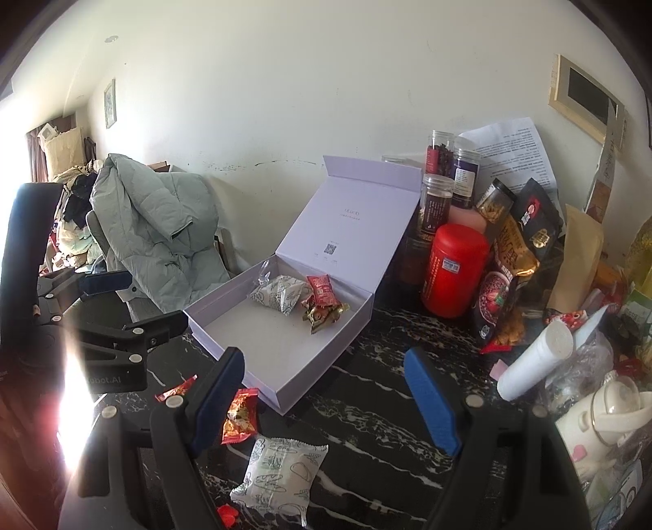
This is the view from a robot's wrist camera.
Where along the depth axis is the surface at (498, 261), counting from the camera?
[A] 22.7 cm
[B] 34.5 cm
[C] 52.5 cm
[B]
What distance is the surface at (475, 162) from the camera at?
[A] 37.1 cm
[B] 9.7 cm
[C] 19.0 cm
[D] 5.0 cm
[A]
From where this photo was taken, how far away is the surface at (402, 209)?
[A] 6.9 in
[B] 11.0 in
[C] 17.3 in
[C]
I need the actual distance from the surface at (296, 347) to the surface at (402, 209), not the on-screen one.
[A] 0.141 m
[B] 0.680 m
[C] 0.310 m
[C]
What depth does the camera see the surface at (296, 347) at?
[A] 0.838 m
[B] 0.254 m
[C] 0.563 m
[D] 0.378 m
[D]
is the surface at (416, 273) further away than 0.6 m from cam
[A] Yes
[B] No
[B]
